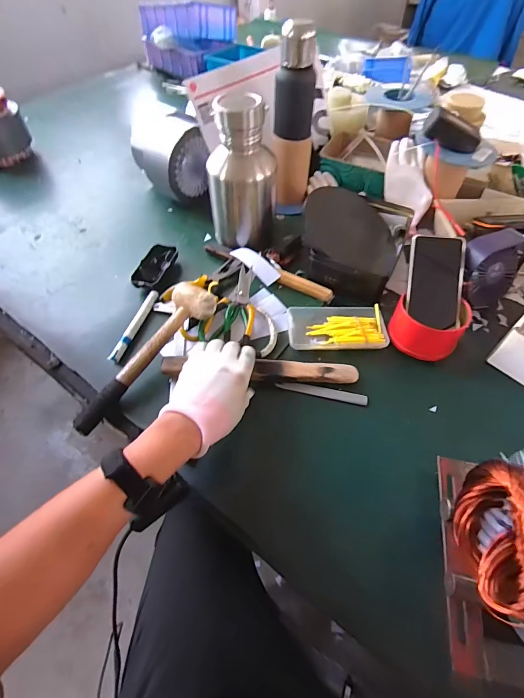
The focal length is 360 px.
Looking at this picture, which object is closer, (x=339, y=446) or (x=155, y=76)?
(x=339, y=446)

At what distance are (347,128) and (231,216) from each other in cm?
45.4

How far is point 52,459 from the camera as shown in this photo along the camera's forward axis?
1245 mm

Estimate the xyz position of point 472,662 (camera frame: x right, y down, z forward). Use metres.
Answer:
(0.189, 0.283, 0.320)

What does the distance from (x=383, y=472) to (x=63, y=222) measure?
770mm

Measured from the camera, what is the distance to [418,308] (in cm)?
53.2

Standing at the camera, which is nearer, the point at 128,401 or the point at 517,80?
the point at 128,401

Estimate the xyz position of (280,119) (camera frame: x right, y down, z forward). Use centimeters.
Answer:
(3.5, -43.6, 67.3)

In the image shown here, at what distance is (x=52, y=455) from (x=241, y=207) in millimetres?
1122

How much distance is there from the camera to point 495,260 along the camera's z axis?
1.824 feet

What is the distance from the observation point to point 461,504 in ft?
1.122

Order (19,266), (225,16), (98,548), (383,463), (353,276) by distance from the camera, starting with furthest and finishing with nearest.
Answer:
(225,16) > (19,266) > (353,276) > (383,463) > (98,548)

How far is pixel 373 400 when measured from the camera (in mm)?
498

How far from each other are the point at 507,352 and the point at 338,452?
0.280 m

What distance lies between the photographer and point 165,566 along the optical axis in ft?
1.729

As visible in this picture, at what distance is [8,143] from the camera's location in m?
0.866

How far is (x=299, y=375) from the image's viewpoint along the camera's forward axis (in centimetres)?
50.1

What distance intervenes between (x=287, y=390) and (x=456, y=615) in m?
0.295

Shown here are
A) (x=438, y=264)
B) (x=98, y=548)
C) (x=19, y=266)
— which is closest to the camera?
(x=98, y=548)

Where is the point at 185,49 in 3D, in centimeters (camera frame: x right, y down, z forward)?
(-24.8, -97.6, 115.8)

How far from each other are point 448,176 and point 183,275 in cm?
56.4

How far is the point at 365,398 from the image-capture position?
0.498 m

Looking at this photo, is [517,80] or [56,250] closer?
[56,250]
